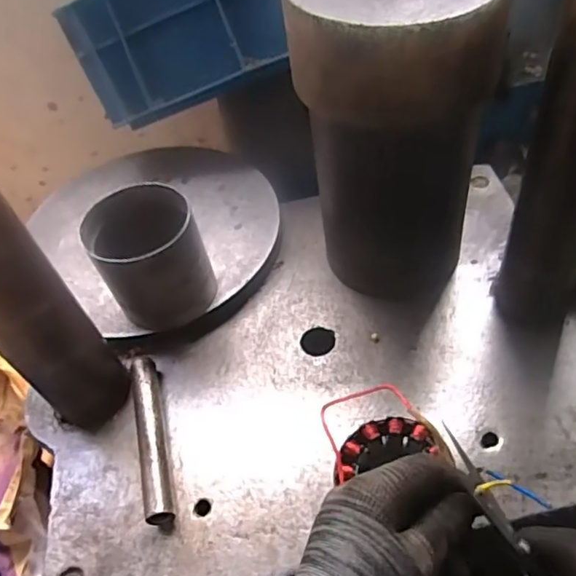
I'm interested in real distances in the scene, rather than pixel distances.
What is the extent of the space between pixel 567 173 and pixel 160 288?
1.027 ft

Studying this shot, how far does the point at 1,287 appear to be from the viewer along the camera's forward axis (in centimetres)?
36.0

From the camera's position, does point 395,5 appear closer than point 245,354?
Yes

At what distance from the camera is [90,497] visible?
43.4 centimetres

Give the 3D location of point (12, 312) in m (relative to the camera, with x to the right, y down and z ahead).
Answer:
(-0.174, 0.017, 0.376)

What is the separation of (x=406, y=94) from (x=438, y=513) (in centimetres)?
25.3

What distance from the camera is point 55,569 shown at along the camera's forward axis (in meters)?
0.40

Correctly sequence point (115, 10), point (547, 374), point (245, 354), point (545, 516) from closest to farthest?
point (545, 516), point (547, 374), point (245, 354), point (115, 10)

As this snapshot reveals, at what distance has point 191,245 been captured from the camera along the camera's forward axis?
473mm

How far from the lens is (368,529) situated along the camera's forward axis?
283 mm

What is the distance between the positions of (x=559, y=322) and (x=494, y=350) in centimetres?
6.0

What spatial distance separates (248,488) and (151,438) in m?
0.09

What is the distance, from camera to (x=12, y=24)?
0.81 meters

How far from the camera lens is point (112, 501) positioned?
42.9 cm

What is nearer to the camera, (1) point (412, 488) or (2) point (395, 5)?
(1) point (412, 488)

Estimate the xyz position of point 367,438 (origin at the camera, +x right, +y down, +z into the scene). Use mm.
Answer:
(57, 109, 394)

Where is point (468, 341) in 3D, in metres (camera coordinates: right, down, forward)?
(0.158, 0.048, 0.476)

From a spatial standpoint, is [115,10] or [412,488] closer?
[412,488]

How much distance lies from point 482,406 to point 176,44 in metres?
0.45

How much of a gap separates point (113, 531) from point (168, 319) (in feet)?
0.56

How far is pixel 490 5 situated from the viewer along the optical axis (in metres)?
0.33

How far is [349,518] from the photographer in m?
0.29

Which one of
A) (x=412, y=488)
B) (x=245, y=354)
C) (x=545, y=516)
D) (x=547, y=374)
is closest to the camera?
(x=412, y=488)
